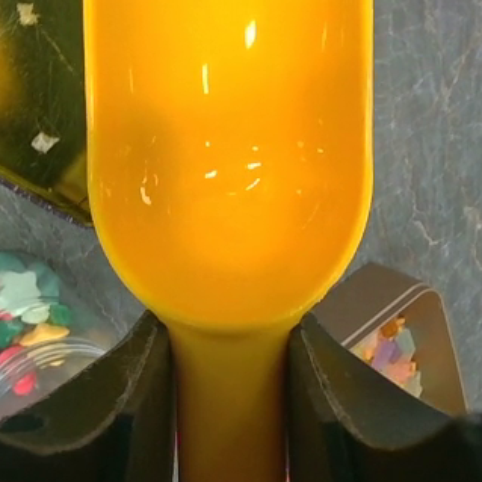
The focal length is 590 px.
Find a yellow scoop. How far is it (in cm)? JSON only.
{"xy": [230, 21], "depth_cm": 12.8}
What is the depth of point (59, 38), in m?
0.30
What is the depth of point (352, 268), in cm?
46.8
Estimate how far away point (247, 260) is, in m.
0.12
